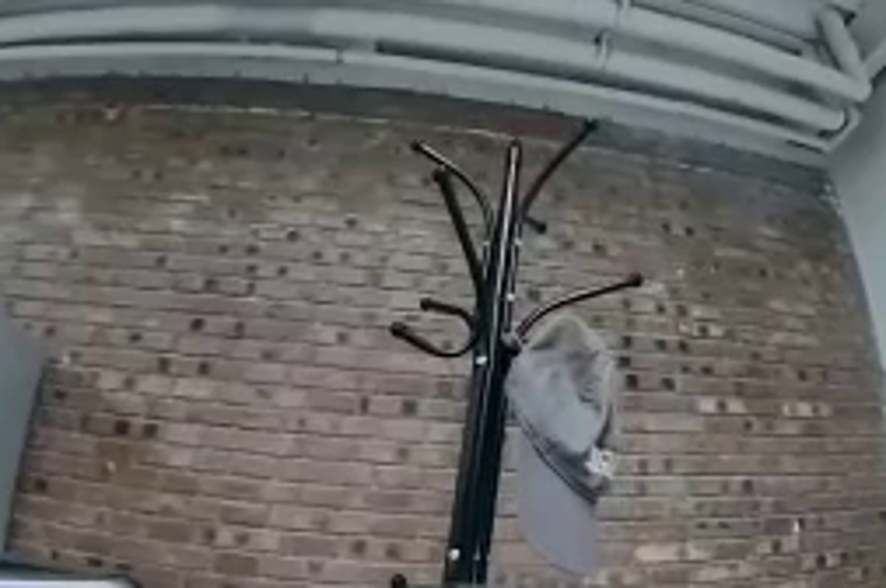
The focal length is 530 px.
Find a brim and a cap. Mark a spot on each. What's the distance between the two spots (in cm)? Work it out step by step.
Brim: at (558, 509), depth ≈ 49.5 cm
Cap: at (565, 372), depth ≈ 55.8 cm
Gap across the image ≈ 12.9 cm
Depth gap = 55.8 - 49.5 = 6.3 cm
Distance = sqrt(gap across the image^2 + depth gap^2) = sqrt(12.9^2 + 6.3^2) = 14.4 cm
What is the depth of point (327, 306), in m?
1.37
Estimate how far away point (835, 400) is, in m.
1.51
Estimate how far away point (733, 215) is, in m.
1.72
